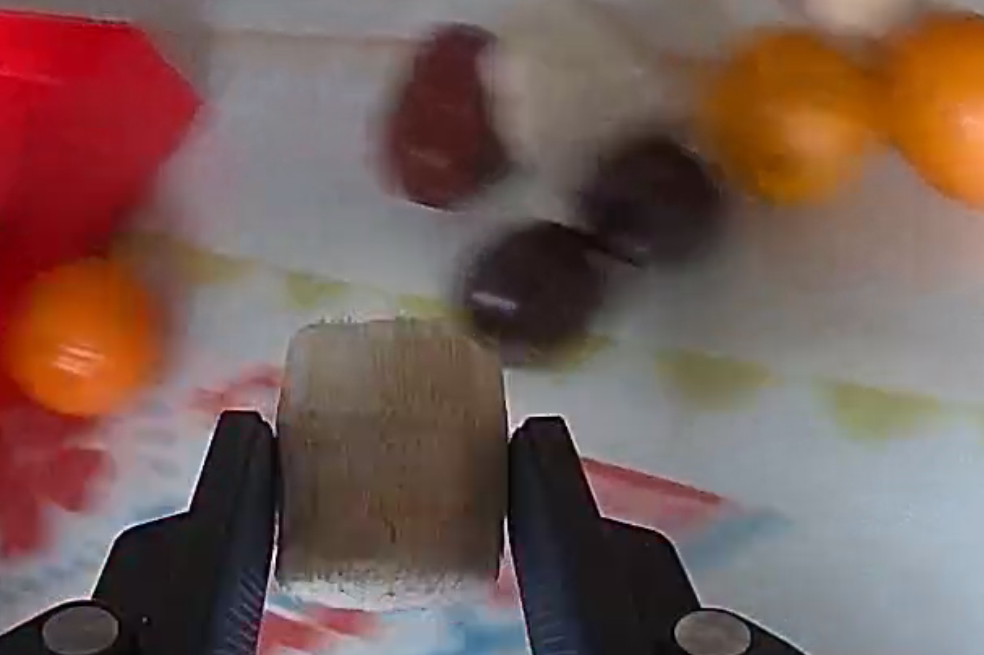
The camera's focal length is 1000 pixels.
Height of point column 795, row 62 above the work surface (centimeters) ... 3.2
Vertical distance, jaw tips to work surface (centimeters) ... 5.3
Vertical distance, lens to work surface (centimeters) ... 16.6
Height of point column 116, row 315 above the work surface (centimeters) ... 2.2
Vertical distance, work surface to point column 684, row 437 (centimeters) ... 0.0
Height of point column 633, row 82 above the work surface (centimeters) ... 2.8
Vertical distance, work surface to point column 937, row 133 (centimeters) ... 2.5
